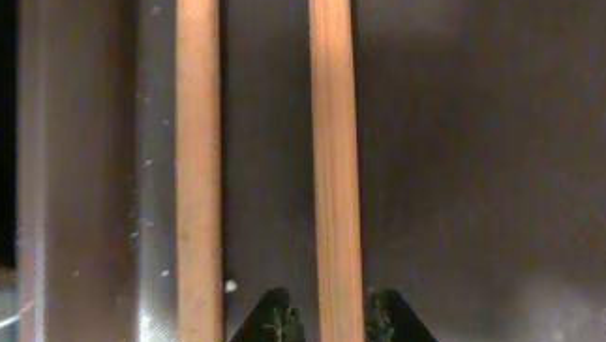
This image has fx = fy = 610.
[request] If I drew a straight line from point <314, 38> to point <483, 6>, how long would it be in cm? Answer in a sentence.
[reply] The distance from point <314, 38> to point <483, 6> is 2.9cm.
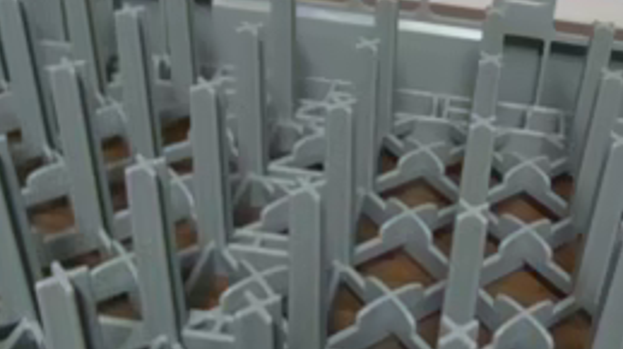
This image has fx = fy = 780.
[request] If I drew a straight line from point <159, 63> to point <532, 304>, how long would it be in cm? Answer in a sentence.
[reply] The distance from point <159, 63> to point <532, 304> is 26.1cm.
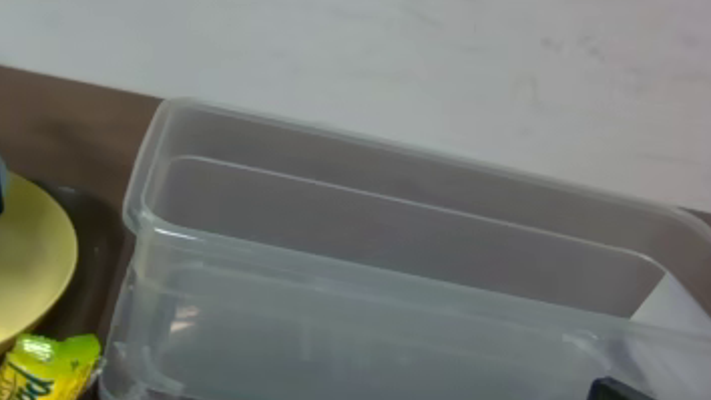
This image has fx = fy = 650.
[request] If I drew a straight line from point <675, 103> to point <205, 310>, how long would it be in cm? Answer in a sentence.
[reply] The distance from point <675, 103> to point <205, 310> is 54.5cm.
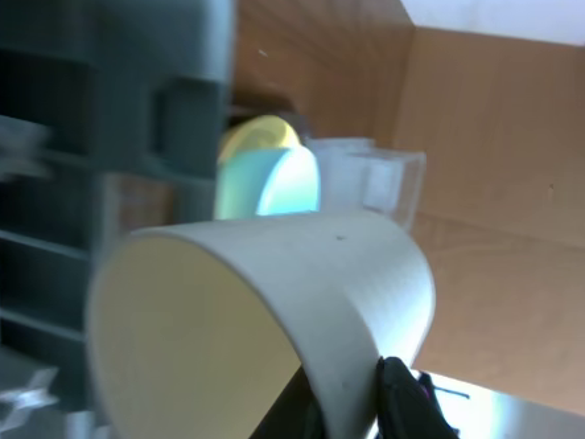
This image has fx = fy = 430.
[request] If I drew a straight line from point <54, 370> to point <235, 90>, how long would it be in cm? Answer in a sentence.
[reply] The distance from point <54, 370> to point <235, 90> is 21.3cm.
